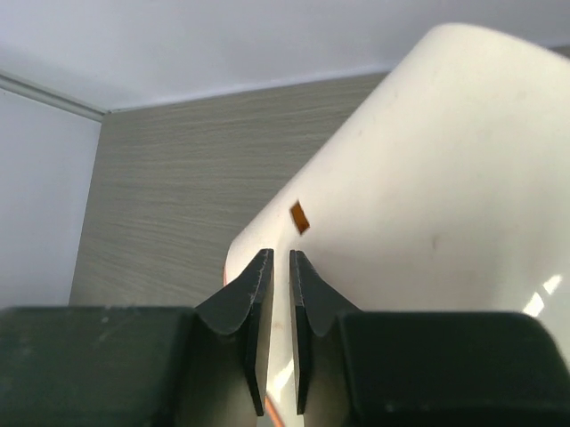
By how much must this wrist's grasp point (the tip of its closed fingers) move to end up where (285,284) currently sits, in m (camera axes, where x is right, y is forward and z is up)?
(0.002, 0.001, -0.013)

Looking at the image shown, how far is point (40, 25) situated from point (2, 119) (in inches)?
12.80

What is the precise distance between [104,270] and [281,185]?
46.0cm

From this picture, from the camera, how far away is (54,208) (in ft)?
2.501

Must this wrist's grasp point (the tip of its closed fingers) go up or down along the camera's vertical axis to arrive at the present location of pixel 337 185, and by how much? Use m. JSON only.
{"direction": "up", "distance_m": 0.030}

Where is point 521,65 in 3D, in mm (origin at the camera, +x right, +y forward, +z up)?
(78, 114, 49)

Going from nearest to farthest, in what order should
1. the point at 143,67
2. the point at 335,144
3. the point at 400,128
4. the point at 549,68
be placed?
the point at 549,68 < the point at 400,128 < the point at 335,144 < the point at 143,67

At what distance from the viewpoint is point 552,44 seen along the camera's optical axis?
0.321 meters

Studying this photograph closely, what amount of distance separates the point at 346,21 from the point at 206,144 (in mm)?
310

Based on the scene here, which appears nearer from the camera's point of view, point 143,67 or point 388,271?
point 388,271

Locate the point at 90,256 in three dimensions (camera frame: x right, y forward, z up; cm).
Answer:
(-42.4, 74.9, -9.4)

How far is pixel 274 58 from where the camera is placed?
44.2cm

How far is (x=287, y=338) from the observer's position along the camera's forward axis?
142 millimetres

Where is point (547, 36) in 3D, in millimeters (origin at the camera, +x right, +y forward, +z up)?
(239, 317, 162)

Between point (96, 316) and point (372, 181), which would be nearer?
point (96, 316)

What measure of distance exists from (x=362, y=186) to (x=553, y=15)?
292 millimetres

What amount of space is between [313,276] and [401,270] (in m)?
0.037

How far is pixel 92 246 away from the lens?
2.461ft

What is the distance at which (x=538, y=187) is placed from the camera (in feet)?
0.354

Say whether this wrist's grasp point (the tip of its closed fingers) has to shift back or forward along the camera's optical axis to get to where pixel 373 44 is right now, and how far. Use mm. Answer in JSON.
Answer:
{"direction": "forward", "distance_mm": 225}

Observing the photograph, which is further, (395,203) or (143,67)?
(143,67)

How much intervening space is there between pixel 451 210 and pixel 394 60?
13.15 inches

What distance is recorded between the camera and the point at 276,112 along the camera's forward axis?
499mm

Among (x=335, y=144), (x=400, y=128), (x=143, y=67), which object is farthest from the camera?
(x=143, y=67)

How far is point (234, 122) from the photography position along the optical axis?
0.545 metres

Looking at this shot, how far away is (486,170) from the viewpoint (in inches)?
4.59

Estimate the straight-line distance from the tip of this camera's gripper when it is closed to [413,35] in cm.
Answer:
30.9
